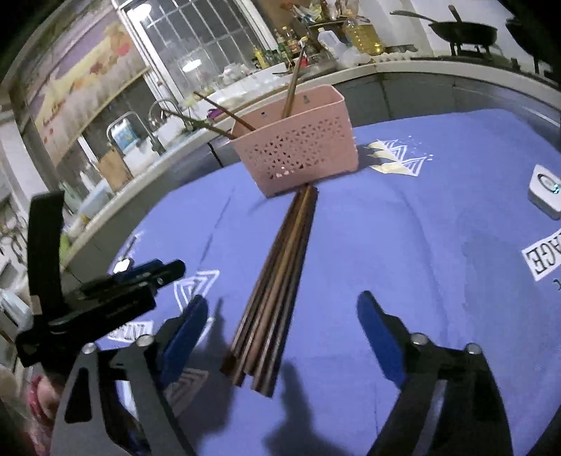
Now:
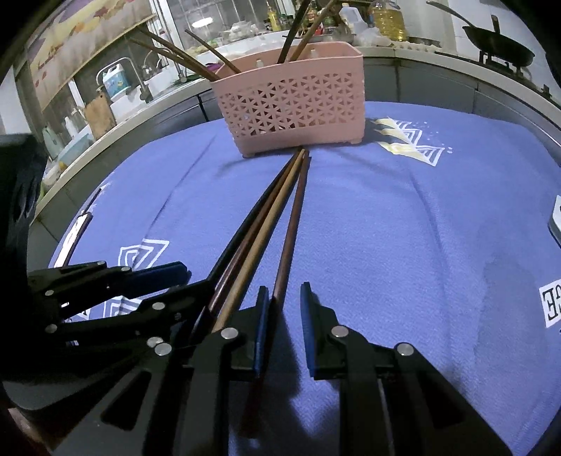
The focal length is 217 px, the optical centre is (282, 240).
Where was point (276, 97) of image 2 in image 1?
[284, 146]
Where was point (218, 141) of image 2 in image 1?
[240, 186]
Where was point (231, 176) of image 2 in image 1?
[260, 214]
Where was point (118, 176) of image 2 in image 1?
[150, 224]
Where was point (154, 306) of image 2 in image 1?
moved
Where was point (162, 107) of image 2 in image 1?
[177, 157]
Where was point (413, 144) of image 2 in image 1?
[399, 161]
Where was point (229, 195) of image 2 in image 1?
[262, 230]
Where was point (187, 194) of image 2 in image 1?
[226, 234]
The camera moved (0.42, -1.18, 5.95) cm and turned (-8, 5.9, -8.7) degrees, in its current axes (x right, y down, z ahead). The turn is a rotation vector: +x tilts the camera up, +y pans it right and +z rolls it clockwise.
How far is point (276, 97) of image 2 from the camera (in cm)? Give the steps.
In image 1: (284, 146)
Lens distortion: too large to triangulate
Depth by eye ≈ 18.4 cm
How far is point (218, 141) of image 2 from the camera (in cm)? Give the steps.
In image 1: (240, 186)
Lens distortion: too large to triangulate
Depth by eye ≈ 31.0 cm
